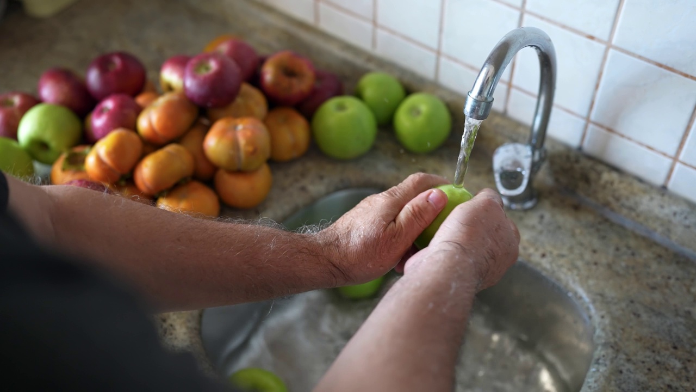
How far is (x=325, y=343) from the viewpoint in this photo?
42.9 inches

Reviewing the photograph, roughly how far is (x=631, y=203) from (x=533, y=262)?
0.19 m

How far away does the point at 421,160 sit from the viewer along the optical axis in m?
1.15

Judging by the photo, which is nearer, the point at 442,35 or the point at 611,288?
the point at 611,288

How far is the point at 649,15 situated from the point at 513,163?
30cm

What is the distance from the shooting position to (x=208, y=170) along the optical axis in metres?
1.06

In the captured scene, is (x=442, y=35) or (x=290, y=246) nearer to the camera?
(x=290, y=246)

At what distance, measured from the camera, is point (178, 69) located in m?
1.11

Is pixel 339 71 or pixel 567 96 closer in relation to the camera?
pixel 567 96

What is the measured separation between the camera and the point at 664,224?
0.95 meters

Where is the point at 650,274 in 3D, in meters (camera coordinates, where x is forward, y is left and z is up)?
(0.92, -0.47, -0.12)

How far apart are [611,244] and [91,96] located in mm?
1008

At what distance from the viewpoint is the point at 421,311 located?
2.00 ft

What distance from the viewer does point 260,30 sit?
139cm

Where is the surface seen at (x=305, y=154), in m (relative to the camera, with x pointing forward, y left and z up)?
(1.18, 0.08, 0.08)

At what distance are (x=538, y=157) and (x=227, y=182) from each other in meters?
0.53

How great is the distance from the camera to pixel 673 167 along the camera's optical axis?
3.04 ft

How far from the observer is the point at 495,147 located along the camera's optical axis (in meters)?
1.12

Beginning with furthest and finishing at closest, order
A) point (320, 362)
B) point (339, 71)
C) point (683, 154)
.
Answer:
point (339, 71), point (320, 362), point (683, 154)

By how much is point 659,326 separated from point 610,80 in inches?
14.8

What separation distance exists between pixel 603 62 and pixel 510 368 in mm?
531

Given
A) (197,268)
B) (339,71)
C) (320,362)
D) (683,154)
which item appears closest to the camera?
(197,268)

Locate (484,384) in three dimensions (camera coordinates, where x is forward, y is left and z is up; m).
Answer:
(1.02, -0.24, -0.32)
